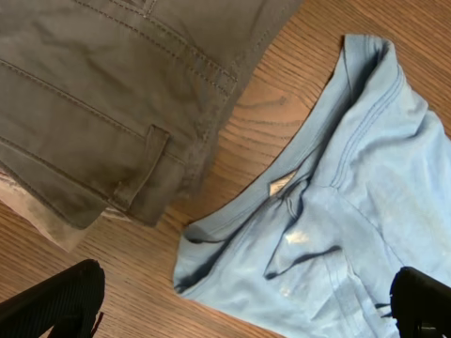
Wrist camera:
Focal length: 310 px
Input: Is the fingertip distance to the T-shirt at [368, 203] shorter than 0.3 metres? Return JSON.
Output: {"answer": true}
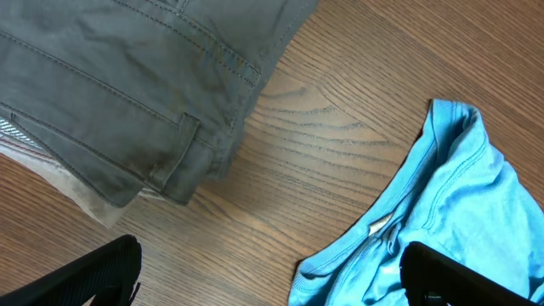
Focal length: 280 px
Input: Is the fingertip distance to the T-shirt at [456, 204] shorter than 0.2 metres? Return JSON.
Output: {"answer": false}
